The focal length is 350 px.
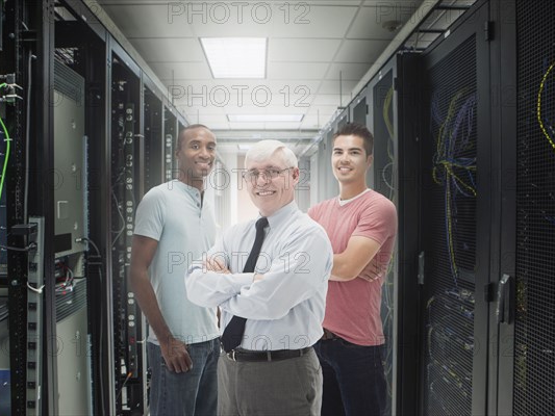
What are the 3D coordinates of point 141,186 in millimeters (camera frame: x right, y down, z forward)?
(-767, -120, 1977)

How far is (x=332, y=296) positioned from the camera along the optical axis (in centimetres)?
176

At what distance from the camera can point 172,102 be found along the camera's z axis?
2271 mm

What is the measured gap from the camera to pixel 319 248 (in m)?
1.31

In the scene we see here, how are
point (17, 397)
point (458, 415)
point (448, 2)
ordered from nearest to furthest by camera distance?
point (17, 397), point (458, 415), point (448, 2)

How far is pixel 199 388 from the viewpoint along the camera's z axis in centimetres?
172

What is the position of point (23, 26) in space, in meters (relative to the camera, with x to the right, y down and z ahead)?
(-0.82, -0.59, 1.13)

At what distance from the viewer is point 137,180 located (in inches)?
78.6

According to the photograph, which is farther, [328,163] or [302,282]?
[328,163]

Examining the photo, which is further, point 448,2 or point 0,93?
point 448,2

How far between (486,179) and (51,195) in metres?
1.51

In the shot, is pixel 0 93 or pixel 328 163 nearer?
pixel 0 93

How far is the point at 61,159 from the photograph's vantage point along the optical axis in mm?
1439

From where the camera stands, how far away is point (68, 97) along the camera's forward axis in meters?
1.48

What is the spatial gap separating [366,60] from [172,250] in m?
2.03

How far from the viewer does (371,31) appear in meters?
2.26

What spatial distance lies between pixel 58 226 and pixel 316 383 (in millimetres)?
1159

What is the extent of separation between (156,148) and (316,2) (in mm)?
1241

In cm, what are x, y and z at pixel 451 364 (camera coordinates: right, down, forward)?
(77, 69, 158)

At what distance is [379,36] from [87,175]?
1.97m

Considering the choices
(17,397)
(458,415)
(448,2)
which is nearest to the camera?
(17,397)

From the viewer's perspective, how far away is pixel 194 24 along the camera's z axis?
2025mm

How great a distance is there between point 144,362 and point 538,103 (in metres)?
2.18
